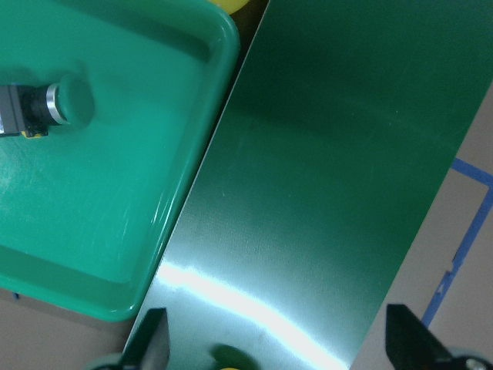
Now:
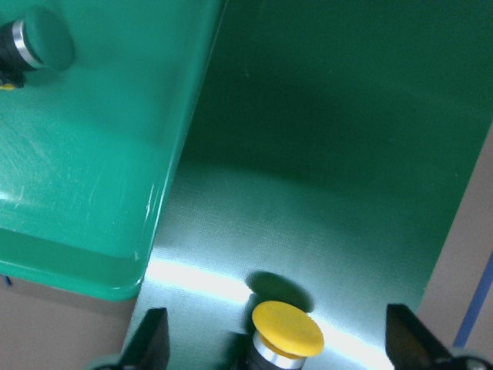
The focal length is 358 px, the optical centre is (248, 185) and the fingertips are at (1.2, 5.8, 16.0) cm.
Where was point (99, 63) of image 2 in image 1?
[115, 120]
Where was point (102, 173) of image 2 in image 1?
[108, 210]
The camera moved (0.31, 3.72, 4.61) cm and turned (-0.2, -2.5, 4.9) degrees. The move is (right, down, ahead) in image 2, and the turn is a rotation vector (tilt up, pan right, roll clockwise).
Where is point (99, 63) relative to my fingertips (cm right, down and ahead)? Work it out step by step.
Same point in image 1: (115, 120)
Lens distortion: small
Corrected for the turn = (115, 120) rotated by (0.2, 2.5, -4.9) degrees = (127, 130)
Shift in y = 130 - 63 = 67 px
Pixels from centre = 130 - 185 = -55 px
Depth = (focal length · move down - pixels from centre · move ahead) / shift = (358 · 3.72 - (-55) · 4.61) / 67 = (1331.76 - (-253.55)) / 67 = 1585.31 / 67 = 23.7 cm
Right of the camera = (x - centre x) · depth / focal length = (99 - 248) · 23.7 / 358 = -9.9 cm
Down from the camera = (y - centre y) · depth / focal length = (63 - 185) · 23.7 / 358 = -8.1 cm
Offset = (right, down, depth) - fingertips = (-9.9, -8.1, 23.7) - (1.2, 5.8, 16.0) = (-11.1, -13.9, 7.7) cm
Between the fingers? no
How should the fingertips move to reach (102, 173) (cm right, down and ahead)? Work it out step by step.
Same point in image 1: (108, 210)
Lens distortion: small
Corrected for the turn = (108, 210) rotated by (0.2, 2.5, -4.9) degrees = (128, 219)
Shift in y = 219 - 173 = 46 px
Pixels from centre = 219 - 185 = 34 px
Depth = (focal length · move down - pixels from centre · move ahead) / shift = (358 · 3.72 - 34 · 4.61) / 46 = (1331.76 - 156.74) / 46 = 1175.02 / 46 = 25.5 cm
Right of the camera = (x - centre x) · depth / focal length = (102 - 248) · 25.5 / 358 = -10.4 cm
Down from the camera = (y - centre y) · depth / focal length = (173 - 185) · 25.5 / 358 = -0.9 cm
Offset = (right, down, depth) - fingertips = (-10.4, -0.9, 25.5) - (1.2, 5.8, 16.0) = (-11.6, -6.7, 9.5) cm
Between the fingers? no
